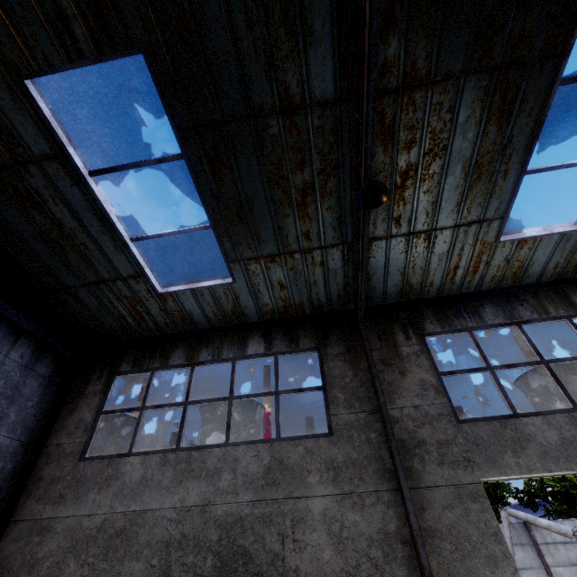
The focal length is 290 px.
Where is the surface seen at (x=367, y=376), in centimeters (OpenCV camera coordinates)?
(178, 198, 651)

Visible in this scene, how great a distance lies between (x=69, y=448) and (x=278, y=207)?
23.3ft

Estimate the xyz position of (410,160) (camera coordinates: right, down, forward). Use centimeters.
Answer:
(222, -232, 524)

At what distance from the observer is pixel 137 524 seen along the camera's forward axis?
5.38 metres

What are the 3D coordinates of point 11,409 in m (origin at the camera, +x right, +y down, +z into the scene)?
(-6.01, 2.63, 6.26)

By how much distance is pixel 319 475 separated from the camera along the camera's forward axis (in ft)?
17.8

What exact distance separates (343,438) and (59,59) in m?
7.83

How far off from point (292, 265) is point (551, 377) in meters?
5.89

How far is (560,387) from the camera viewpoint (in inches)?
228

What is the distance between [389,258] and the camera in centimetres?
671

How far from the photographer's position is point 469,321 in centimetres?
698

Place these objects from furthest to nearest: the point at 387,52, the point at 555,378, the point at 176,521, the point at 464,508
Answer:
the point at 555,378 > the point at 176,521 > the point at 464,508 > the point at 387,52

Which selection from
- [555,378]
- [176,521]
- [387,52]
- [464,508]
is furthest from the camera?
[555,378]

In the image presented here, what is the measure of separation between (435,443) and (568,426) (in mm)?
2393

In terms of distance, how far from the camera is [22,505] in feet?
19.4

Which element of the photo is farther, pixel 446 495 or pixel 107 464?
pixel 107 464

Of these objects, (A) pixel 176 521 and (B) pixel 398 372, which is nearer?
(A) pixel 176 521

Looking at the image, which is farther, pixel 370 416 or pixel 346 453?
pixel 370 416

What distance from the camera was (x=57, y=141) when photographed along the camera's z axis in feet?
15.9

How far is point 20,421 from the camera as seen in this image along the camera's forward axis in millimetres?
6402

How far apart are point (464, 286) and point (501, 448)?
372 centimetres

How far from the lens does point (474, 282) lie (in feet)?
24.0

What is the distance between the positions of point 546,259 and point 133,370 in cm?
1071
